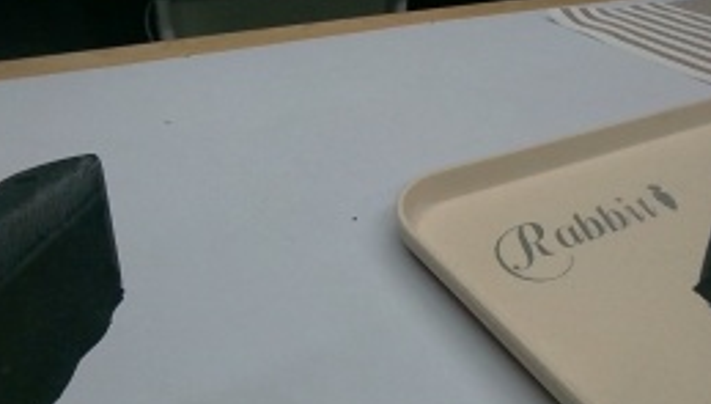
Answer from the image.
what is distance between the spot at column 638, row 287 and the spot at column 4, row 207
A) 65.5 centimeters
B) 20.7 centimeters
C) 36.9 centimeters
Answer: B)
Please compare the spot at column 48, row 344 and the spot at column 638, row 287 and say which is nearer to the camera.
A) the spot at column 638, row 287
B) the spot at column 48, row 344
Answer: B)
The spot at column 621, row 92 and the spot at column 4, row 207: which one is nearer to the camera?
A) the spot at column 621, row 92
B) the spot at column 4, row 207
Answer: B)
Find the depth of the spot at column 347, row 111.
A) 34.8 centimeters
B) 52.2 centimeters
Answer: A)
Camera-to-spot at column 248, row 182 range?
A) 129.2 centimeters
B) 60.3 centimeters
C) 28.1 centimeters
Answer: C)
